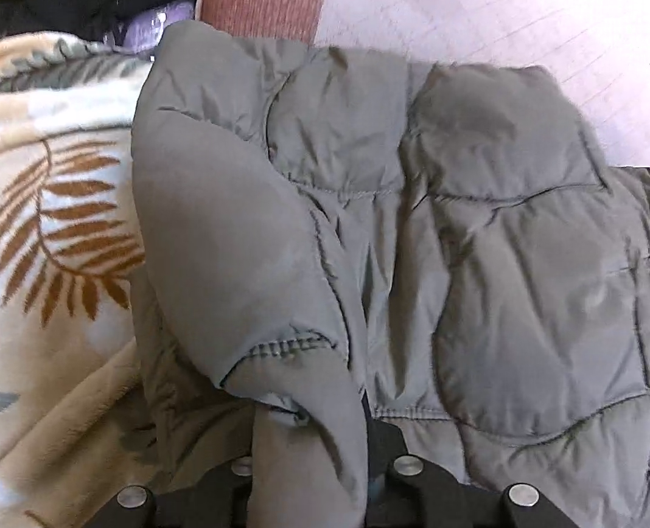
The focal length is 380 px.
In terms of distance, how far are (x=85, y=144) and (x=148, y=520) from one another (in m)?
0.27

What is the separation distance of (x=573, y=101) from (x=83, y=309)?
1.552 feet

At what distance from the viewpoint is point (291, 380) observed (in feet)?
0.26

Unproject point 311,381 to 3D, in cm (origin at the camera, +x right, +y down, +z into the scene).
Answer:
(-0.3, 2.6, 7.9)

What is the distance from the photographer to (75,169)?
22.6 cm

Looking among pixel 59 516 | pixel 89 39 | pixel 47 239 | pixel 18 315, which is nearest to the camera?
pixel 59 516

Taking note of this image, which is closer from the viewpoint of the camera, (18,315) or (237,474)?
(237,474)

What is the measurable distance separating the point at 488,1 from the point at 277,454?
1.237 ft

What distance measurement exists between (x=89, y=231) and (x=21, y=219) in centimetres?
5.8

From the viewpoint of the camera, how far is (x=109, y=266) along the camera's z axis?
217 millimetres

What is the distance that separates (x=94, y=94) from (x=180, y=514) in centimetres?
30.5

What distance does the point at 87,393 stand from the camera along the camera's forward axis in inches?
6.63

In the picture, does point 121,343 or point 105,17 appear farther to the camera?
point 105,17

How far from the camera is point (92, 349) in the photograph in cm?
19.0

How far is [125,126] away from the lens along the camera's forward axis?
25.5 cm

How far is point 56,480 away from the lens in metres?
0.14

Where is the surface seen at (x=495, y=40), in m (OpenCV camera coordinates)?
(0.153, -0.208, 0.271)

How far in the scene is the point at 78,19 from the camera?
238mm

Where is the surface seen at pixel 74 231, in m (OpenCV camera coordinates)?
(-0.171, -0.026, 0.215)

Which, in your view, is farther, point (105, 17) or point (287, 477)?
point (105, 17)

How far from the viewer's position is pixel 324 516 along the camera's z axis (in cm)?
6.1

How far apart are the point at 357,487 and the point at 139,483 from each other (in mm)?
162

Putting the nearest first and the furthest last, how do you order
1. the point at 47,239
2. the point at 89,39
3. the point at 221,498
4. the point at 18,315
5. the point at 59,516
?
1. the point at 221,498
2. the point at 59,516
3. the point at 18,315
4. the point at 47,239
5. the point at 89,39
